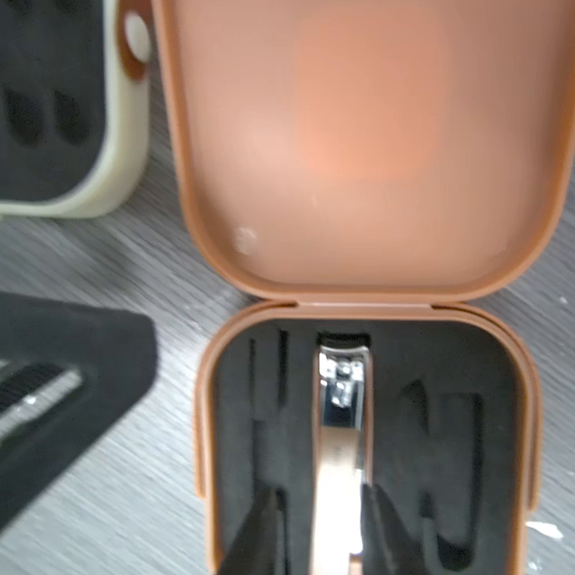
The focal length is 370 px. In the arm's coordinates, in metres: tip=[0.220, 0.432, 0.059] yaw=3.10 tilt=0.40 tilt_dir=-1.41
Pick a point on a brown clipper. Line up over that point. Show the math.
Brown clipper: pixel (340, 444)
Spot straight below the gripper: (341, 462)
Error right in the image ~ 0.000 m
Error up in the image ~ 0.005 m
Image right, in the arm's axes = (cos(yaw), sin(yaw)) = (cos(3.10), sin(3.10)) = (-0.999, 0.042)
Image up, in the arm's axes = (-sin(yaw), cos(yaw)) = (-0.042, -0.999)
Move = error right * image right + error up * image up = 0.000 * (-0.999, 0.042) + 0.005 * (-0.042, -0.999) = (0.000, -0.005) m
New position = tip + move = (0.220, 0.432) + (0.000, -0.005) = (0.220, 0.427) m
Length of the move = sqrt(0.000**2 + (-0.005)**2) = 0.005 m
Lined up before the move (within 0.02 m)? 0.005 < 0.02, so yes
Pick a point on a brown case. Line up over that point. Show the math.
Brown case: pixel (525, 415)
Spot straight below the gripper: (341, 462)
Error right in the image ~ 0.054 m
Error up in the image ~ 0.015 m
Image right, in the arm's axes = (cos(yaw), sin(yaw)) = (cos(3.10), sin(3.10)) = (-0.999, 0.042)
Image up, in the arm's axes = (-sin(yaw), cos(yaw)) = (-0.042, -0.999)
Move = error right * image right + error up * image up = 0.054 * (-0.999, 0.042) + 0.015 * (-0.042, -0.999) = (-0.055, -0.013) m
New position = tip + move = (0.220, 0.432) + (-0.055, -0.013) = (0.165, 0.419) m
Length of the move = sqrt((-0.055)**2 + (-0.013)**2) = 0.057 m
Lined up before the move (within 0.02 m)? 0.057 >= 0.02, so no
